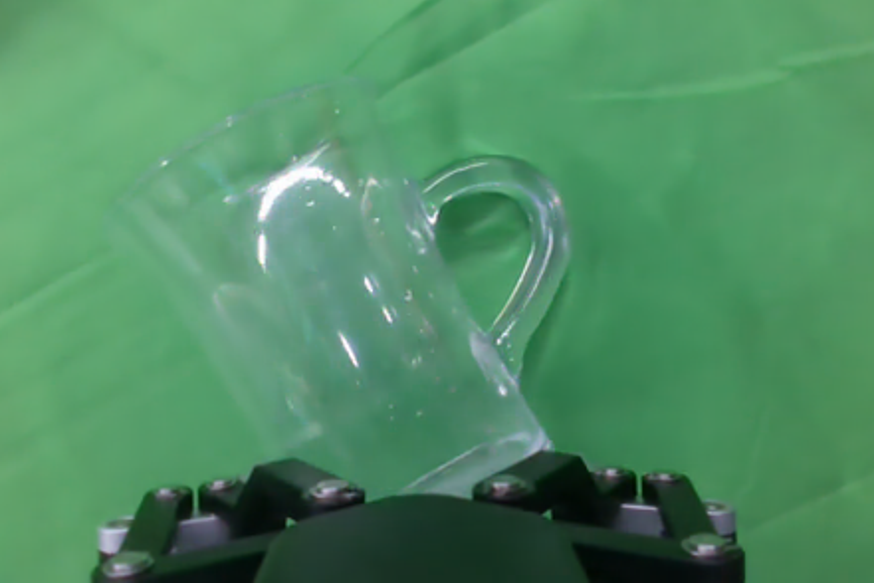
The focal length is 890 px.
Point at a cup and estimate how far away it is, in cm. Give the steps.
Location: (280, 219)
Opposite edges: (232, 390), (537, 173)
Apparent size = √((537 − 232)² + (390 − 173)²) = 374 px
Physical size ≈ 12.7 cm
Depth = focal length × physical size ÷ apparent size = 890 × 12.7 ÷ 374 = 30.2 cm
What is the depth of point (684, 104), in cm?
30.2
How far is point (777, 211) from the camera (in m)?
0.294
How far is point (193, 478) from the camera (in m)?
0.308
